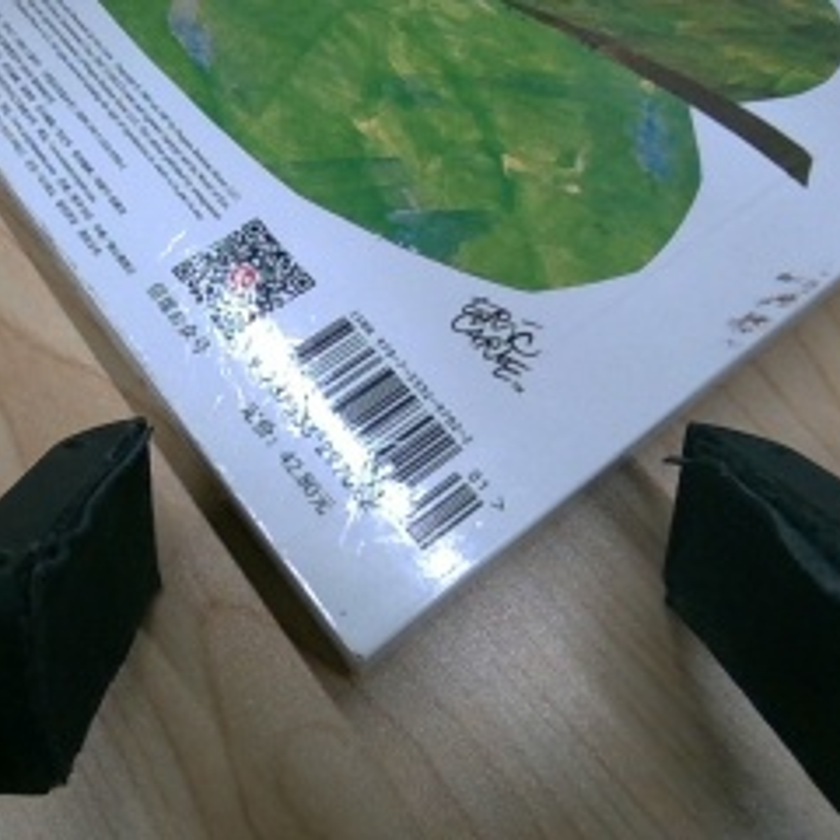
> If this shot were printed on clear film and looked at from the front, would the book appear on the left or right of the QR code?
Right
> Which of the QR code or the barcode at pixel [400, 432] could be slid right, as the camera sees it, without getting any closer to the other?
The barcode
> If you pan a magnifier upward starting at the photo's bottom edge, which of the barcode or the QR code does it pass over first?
The barcode
